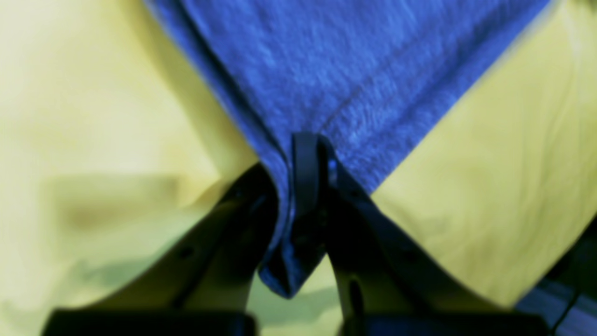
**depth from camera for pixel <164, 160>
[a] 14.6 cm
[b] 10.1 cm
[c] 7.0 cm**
b

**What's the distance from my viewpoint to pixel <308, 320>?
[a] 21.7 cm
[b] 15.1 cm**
b

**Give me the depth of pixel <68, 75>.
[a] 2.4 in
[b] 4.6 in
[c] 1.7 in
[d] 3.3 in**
d

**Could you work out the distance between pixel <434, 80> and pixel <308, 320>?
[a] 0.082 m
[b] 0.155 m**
b

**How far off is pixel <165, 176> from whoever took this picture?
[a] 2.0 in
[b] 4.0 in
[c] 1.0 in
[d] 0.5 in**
b

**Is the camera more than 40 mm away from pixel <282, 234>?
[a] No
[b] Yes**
b

